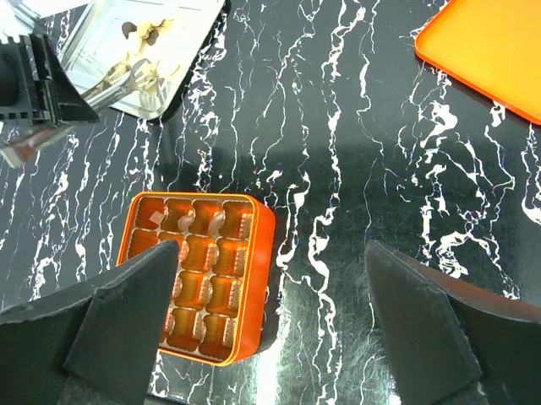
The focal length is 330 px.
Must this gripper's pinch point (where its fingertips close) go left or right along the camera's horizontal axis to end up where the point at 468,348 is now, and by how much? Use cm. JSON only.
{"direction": "right", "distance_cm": 4.4}

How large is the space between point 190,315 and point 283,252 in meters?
0.133

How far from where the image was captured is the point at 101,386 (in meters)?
0.085

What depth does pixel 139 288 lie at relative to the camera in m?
0.107

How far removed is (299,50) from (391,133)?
0.188 meters

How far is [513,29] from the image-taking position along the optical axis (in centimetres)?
36.7

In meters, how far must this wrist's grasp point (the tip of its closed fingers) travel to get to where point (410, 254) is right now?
0.248

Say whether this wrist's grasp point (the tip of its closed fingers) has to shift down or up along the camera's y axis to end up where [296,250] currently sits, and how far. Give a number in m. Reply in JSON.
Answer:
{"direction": "down", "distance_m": 0.033}

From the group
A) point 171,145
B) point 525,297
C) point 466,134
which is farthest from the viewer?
point 171,145

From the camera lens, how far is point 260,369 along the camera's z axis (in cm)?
37.4

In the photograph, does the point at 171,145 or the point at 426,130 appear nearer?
the point at 426,130

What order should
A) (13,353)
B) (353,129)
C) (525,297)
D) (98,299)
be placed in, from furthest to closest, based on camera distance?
1. (353,129)
2. (525,297)
3. (98,299)
4. (13,353)

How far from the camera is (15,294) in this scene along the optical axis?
21.75 inches

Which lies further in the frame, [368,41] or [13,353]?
[368,41]

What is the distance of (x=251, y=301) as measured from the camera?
359 millimetres

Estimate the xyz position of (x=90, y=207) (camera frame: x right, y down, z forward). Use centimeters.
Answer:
(-30.1, 0.2, 54.0)

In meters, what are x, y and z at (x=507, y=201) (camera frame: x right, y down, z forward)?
(0.234, -0.005, 0.328)

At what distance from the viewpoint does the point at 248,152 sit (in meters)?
0.455

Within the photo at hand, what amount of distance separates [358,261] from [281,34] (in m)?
0.350

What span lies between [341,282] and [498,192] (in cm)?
18.4

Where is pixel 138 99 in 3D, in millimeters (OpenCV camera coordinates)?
(-232, -182, 563)

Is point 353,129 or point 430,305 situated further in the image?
point 353,129

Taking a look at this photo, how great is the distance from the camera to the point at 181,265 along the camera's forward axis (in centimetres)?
40.0

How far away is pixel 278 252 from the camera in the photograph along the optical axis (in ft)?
1.319

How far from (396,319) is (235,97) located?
438mm

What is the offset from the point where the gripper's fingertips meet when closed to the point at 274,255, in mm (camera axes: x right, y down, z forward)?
(2, 40, 254)

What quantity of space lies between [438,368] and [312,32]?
48.2 centimetres
